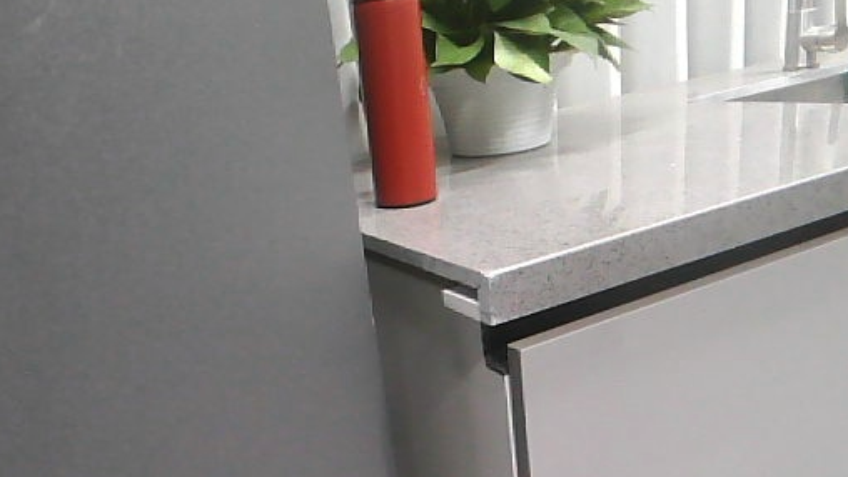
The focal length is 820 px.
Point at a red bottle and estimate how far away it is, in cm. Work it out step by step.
Location: (394, 85)
Edge pixels: (361, 89), (427, 81)
Span in pixels = sqrt((427 - 361)**2 + (89 - 81)**2) = 66 px
Physical span ~ 7.3 cm
Depth = focal length * physical span / span in pixels = 820 * 7.3 / 66 = 90.7 cm
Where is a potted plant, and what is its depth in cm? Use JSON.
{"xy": [499, 45], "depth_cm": 107.1}
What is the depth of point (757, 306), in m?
0.81
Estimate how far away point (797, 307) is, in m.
0.84
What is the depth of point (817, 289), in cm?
84.9
